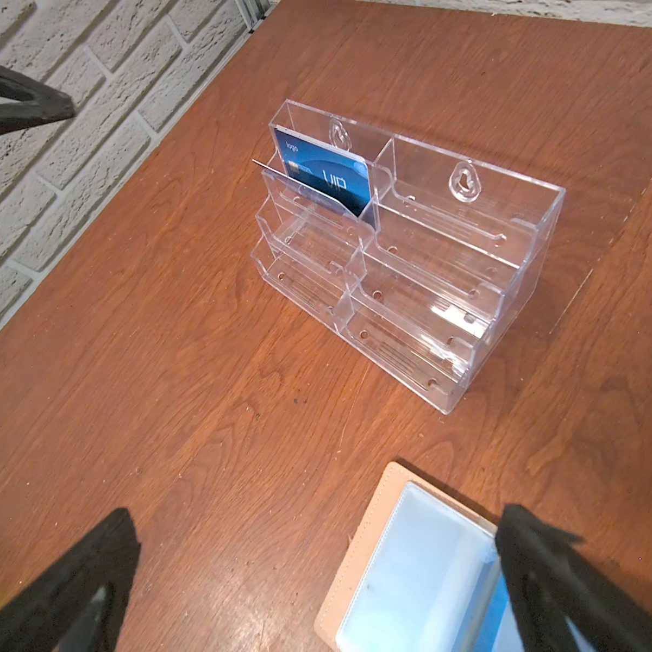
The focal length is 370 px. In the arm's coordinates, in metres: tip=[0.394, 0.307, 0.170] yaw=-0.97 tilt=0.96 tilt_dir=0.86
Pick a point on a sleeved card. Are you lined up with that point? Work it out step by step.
Sleeved card: at (495, 608)
Spot straight below the gripper: (405, 518)
Gap right in the image ~ 0.043 m
Gap up in the image ~ -0.037 m
Image right, in the arm's axes = (cos(yaw), sin(yaw)) = (cos(-0.97), sin(-0.97)) = (0.565, -0.825)
Image up, in the arm's axes = (-sin(yaw), cos(yaw)) = (0.825, 0.565)
Move = gap right * image right + gap up * image up = 0.043 * (0.565, -0.825) + (-0.037) * (0.825, 0.565) = (-0.006, -0.056) m
Target = tip + move = (0.394, 0.307) + (-0.006, -0.056) = (0.388, 0.251) m
Length of the move = sqrt((-0.006)**2 + (-0.056)**2) = 0.056 m
Lined up (within 0.02 m)? 0.056 >= 0.02, so no
